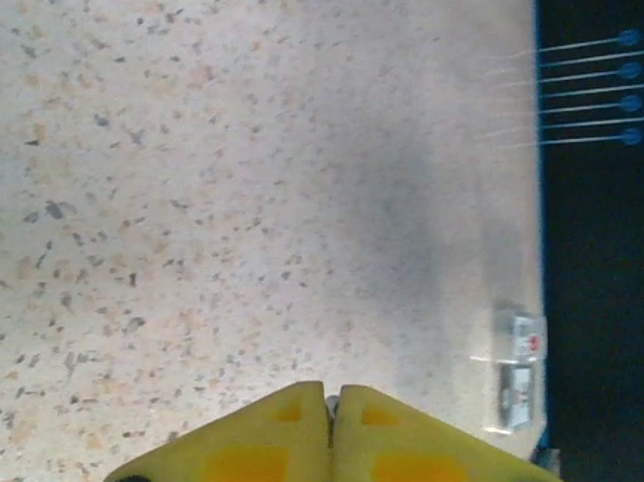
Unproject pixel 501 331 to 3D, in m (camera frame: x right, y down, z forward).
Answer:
(0.141, 0.071, 0.459)

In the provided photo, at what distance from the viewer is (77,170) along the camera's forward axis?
0.456ft

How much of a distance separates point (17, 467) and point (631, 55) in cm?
69.4

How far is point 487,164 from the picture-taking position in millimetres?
450

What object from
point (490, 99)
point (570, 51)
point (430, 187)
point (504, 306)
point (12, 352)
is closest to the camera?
point (12, 352)

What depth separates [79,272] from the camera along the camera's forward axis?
0.459 feet

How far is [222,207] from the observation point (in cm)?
18.5

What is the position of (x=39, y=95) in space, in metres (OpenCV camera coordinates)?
(-0.065, -0.034, 0.130)

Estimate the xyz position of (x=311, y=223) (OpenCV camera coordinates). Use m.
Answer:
(-0.004, -0.007, 0.230)

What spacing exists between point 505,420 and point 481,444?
437mm

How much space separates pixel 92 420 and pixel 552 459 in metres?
0.664

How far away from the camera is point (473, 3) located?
421 millimetres

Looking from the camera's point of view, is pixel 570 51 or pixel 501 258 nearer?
pixel 501 258

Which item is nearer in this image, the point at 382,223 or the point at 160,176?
the point at 160,176

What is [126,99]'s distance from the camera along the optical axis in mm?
151

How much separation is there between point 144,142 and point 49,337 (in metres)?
0.056

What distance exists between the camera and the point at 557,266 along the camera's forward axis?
68.0 cm

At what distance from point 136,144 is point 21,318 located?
0.176ft

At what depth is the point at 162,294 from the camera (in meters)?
0.163

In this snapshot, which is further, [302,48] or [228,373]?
[302,48]

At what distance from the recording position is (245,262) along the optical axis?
0.195 metres

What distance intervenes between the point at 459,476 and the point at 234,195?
0.136 metres

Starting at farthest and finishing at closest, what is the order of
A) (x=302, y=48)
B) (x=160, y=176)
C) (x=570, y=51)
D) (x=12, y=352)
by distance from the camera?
(x=570, y=51) > (x=302, y=48) > (x=160, y=176) > (x=12, y=352)
